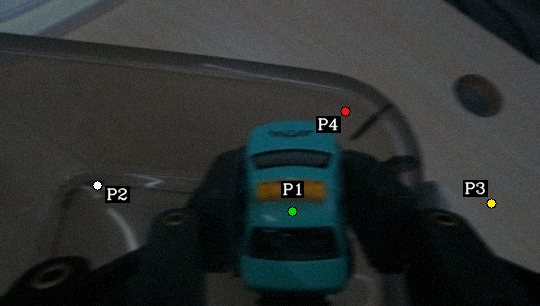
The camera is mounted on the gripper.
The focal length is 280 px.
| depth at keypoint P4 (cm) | 11.0 |
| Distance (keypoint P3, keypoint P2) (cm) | 33.2 |
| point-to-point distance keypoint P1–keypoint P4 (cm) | 5.0 |
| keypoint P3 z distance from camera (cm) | 24.1 |
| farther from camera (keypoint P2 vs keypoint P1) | keypoint P2 |
